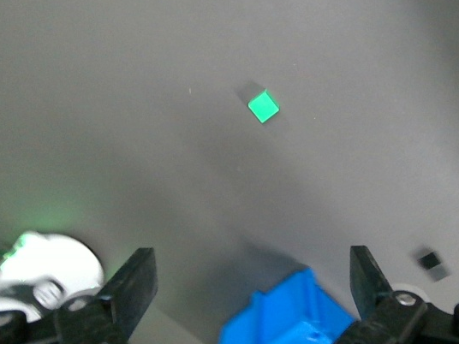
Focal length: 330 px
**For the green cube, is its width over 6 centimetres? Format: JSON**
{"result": false}

